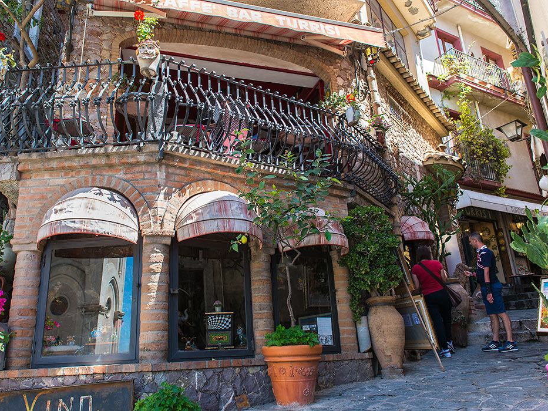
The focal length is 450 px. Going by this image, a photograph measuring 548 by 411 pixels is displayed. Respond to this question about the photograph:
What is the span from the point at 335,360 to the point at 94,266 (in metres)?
3.69

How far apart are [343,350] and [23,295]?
4.52 m

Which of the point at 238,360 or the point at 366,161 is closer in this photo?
the point at 238,360

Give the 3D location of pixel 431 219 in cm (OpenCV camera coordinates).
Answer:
(373, 33, 1074)

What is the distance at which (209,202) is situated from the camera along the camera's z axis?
6045 mm

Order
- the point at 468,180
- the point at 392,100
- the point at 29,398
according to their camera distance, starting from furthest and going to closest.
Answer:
the point at 468,180 → the point at 392,100 → the point at 29,398

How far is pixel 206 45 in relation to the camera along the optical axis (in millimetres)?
9010

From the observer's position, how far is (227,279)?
6568mm

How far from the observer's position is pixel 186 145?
20.9 feet

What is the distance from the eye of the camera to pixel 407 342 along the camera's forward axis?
23.9 feet

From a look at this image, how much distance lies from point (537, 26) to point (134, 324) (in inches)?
254

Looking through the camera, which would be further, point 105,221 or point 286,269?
point 286,269

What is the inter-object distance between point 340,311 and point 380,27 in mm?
8393

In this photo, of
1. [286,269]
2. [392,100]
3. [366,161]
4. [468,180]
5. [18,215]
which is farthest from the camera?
[468,180]

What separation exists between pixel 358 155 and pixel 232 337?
450 cm

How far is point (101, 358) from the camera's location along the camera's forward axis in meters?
5.49

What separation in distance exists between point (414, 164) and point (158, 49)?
7970 mm

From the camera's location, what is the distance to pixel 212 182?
659 cm

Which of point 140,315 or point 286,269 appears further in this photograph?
point 286,269

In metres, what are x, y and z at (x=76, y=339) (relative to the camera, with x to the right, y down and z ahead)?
(-2.53, 1.72, 5.74)

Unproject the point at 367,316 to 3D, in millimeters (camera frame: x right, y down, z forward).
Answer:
(1472, 1756, 7135)

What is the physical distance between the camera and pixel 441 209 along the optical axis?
13.3 meters

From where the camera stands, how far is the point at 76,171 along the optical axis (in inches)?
245
